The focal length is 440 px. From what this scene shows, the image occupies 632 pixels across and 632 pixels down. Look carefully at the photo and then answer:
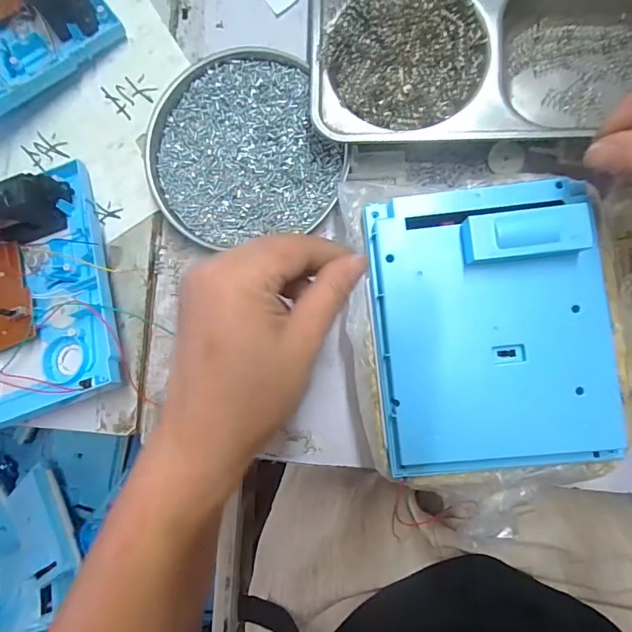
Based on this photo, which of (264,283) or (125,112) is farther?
(125,112)

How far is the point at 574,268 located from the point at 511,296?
3.7cm

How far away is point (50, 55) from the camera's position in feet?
1.004

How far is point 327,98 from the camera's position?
0.271 m

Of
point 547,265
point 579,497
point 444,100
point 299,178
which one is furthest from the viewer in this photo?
point 579,497

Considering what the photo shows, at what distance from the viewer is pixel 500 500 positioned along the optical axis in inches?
10.37

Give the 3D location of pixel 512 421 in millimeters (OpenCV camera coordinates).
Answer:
(107, 58, 238)

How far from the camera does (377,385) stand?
26.1cm

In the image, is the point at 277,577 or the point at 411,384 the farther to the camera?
the point at 277,577

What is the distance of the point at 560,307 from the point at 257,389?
0.561 feet

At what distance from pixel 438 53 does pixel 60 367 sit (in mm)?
314

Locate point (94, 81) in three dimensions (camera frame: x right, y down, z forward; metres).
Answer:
(-0.162, -0.171, 0.318)

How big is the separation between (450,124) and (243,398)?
20.9 centimetres

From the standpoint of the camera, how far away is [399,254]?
24.5 cm

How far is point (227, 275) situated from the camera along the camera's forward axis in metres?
0.181

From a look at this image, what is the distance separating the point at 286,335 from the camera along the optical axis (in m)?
0.193

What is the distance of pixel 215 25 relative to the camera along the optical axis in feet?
1.057

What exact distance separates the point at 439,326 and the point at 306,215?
0.121 meters

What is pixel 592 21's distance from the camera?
296 millimetres

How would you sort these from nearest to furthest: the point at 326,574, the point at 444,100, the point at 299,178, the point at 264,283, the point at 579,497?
the point at 264,283 < the point at 444,100 < the point at 299,178 < the point at 579,497 < the point at 326,574

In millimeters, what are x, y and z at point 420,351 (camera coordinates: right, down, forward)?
(59, 20, 244)

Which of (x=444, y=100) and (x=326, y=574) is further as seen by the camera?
(x=326, y=574)

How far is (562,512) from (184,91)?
0.420 m
